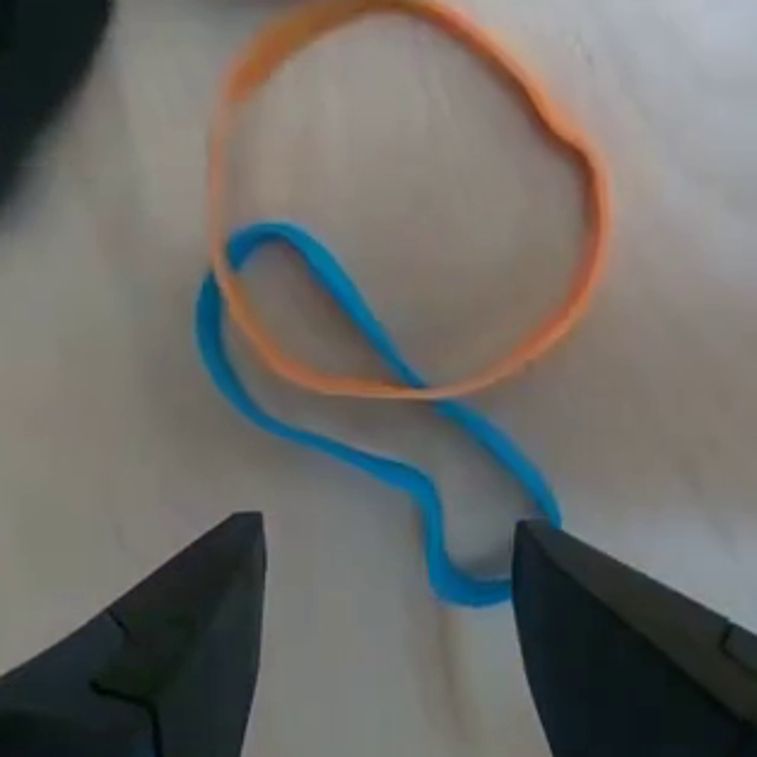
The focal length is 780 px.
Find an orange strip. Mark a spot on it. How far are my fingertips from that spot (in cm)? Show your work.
Where the fingertips would meet: at (400, 544), depth ≈ 10.9 cm
Orange strip: at (331, 10), depth ≈ 11.2 cm
Ahead = object depth - fingertip depth = 11.2 - 10.9 = 0.3 cm
Right of the fingertips ≈ -1.0 cm
Down from the fingertips ≈ -7.6 cm
Straight-line distance = sqrt(ahead^2 + right^2 + down^2) = sqrt(0.3^2 + (-1.0)^2 + (-7.6)^2) = 7.7 cm
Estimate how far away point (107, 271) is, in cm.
13.0
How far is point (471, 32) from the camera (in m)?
0.108
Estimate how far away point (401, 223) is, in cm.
11.8
